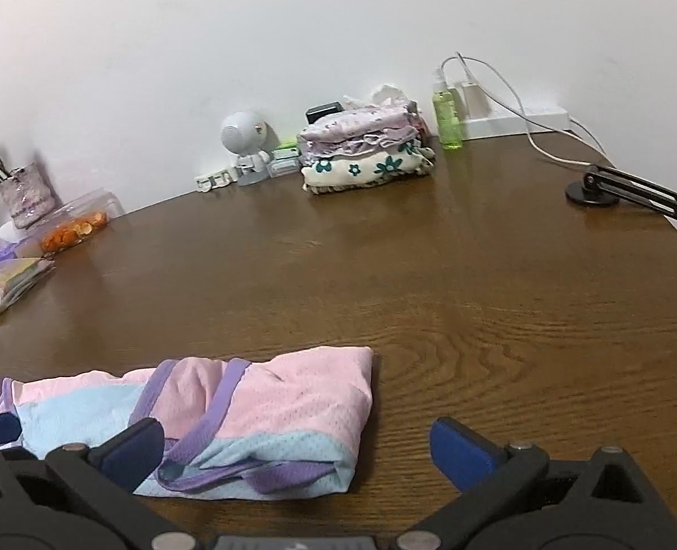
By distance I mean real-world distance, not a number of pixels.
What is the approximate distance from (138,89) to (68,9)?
0.299m

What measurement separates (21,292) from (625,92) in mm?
1162

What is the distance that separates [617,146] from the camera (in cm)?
58.4

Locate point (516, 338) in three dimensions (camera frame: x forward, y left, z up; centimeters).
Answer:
(23.5, -10.7, -3.6)

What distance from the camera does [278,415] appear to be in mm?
194

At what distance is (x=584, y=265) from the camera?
27.5 cm

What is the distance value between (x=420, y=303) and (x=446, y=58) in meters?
0.502

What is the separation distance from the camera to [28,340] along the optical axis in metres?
0.458

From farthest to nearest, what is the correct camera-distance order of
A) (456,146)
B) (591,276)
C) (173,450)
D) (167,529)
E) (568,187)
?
(456,146), (568,187), (591,276), (173,450), (167,529)

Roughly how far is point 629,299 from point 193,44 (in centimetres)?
78.5

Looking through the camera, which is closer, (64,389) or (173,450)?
(173,450)

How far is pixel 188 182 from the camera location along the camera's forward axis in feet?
2.785

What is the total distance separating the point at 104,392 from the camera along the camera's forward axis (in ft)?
0.892

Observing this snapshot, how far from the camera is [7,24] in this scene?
2.244ft

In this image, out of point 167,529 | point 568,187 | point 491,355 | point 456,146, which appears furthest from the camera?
point 456,146

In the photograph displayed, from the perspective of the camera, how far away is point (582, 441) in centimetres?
16.2

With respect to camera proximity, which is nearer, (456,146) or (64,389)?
(64,389)

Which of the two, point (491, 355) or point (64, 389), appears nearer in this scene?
point (491, 355)

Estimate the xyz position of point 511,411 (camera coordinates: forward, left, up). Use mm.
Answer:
(191, -88, -66)

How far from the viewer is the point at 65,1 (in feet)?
2.116

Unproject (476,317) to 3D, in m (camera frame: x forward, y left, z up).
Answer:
(0.260, -0.090, -0.026)

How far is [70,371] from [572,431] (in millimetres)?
420

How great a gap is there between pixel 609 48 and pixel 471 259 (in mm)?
532
